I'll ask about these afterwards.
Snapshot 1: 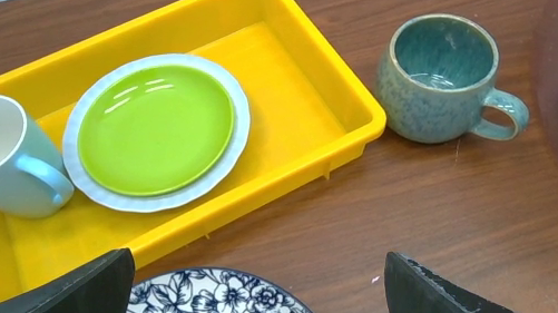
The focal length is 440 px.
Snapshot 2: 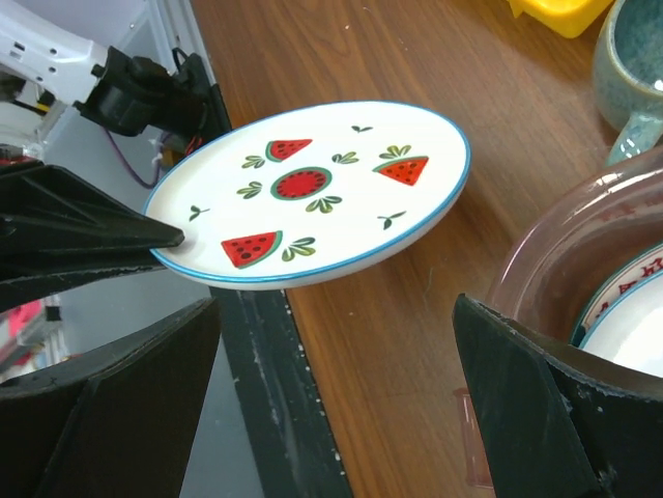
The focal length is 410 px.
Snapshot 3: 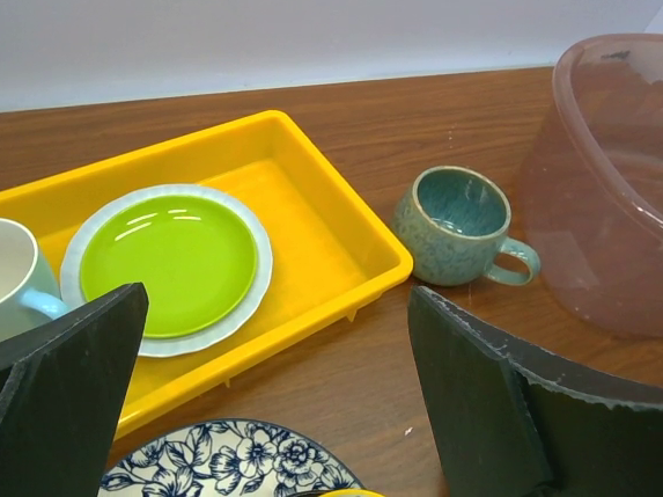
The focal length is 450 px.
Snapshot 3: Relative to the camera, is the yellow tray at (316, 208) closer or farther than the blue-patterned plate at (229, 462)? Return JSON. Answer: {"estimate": "farther"}
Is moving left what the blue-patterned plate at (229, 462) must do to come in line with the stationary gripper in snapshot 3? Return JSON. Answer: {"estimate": false}
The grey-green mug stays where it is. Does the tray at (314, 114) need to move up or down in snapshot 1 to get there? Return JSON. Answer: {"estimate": "up"}
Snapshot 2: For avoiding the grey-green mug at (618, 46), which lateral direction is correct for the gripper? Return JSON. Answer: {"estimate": "left"}
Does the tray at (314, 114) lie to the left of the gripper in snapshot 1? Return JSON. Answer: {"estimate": false}
